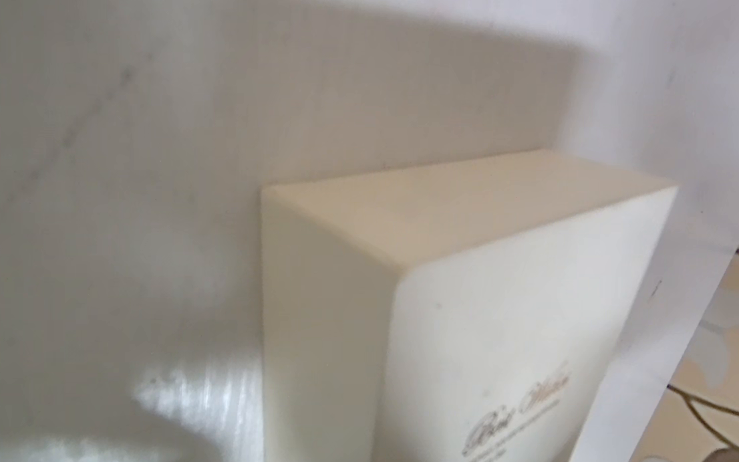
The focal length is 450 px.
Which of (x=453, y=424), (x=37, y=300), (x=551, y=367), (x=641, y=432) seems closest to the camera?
(x=37, y=300)

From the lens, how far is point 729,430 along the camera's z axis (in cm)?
43.8

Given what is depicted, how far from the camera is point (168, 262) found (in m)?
0.070

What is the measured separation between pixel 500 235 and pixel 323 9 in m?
0.042

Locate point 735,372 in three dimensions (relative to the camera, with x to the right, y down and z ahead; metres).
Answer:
(0.346, 0.128, 0.436)

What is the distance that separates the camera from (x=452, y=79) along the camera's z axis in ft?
0.305

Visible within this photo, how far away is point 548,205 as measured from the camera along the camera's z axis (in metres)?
0.084

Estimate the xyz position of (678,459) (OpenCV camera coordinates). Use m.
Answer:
(0.323, 0.226, 0.467)

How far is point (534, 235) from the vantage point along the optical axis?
0.246 ft

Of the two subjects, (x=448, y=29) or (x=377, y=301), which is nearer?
(x=377, y=301)

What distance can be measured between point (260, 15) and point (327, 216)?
28 millimetres

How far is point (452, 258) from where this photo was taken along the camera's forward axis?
0.205ft

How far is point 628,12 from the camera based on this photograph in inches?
5.11

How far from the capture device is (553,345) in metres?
0.096

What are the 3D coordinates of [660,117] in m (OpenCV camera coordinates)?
(0.103, -0.037, 0.174)

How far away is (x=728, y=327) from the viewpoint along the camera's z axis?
441mm

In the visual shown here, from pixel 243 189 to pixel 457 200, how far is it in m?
0.037

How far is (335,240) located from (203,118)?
2.5cm

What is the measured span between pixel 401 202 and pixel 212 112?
33 mm

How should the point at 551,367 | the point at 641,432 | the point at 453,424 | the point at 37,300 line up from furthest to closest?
1. the point at 641,432
2. the point at 551,367
3. the point at 453,424
4. the point at 37,300

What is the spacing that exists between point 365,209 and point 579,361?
0.237 ft

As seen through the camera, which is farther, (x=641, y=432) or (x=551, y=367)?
(x=641, y=432)

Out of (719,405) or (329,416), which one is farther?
(719,405)
